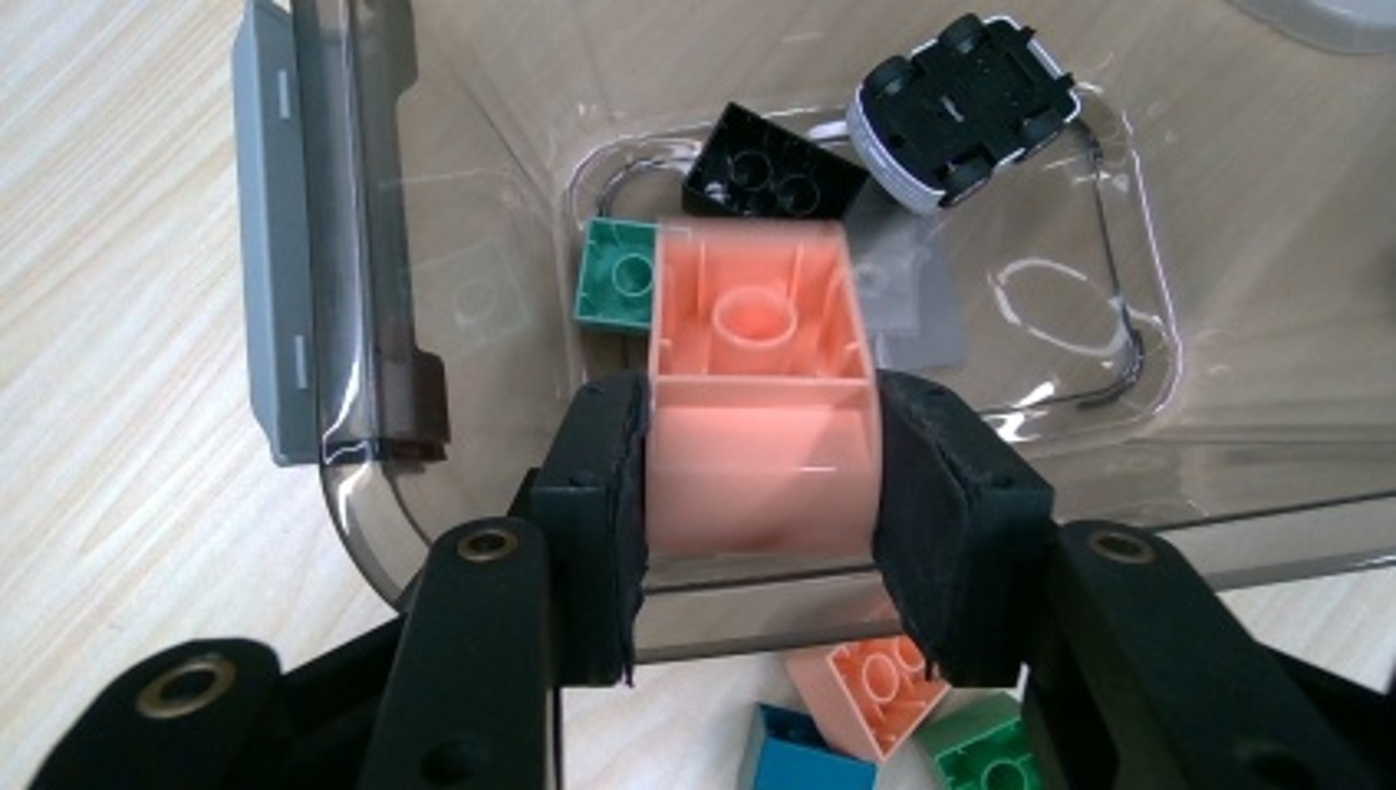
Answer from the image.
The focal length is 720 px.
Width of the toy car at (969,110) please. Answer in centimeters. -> 4.1 cm or so.
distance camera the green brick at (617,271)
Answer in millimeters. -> 217 mm or so.
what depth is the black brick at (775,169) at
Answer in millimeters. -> The depth is 217 mm.
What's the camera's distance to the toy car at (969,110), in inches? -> Looks like 7.8 in.
